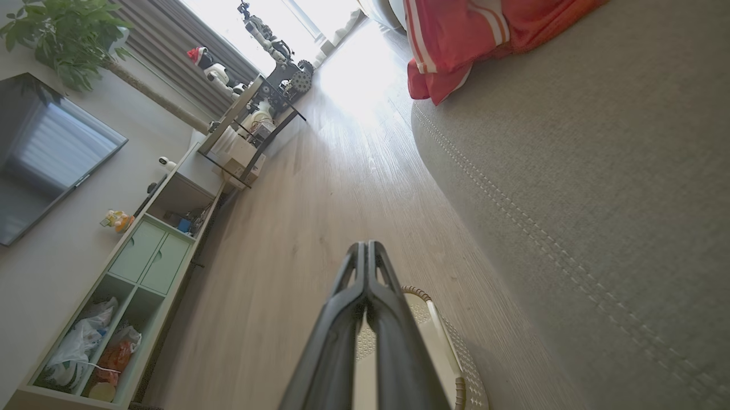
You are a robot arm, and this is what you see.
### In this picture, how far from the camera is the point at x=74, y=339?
About 1.16 m.

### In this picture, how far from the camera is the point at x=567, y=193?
About 0.18 m.

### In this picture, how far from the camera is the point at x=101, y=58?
About 2.60 m.

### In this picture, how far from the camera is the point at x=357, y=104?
About 1.69 m.

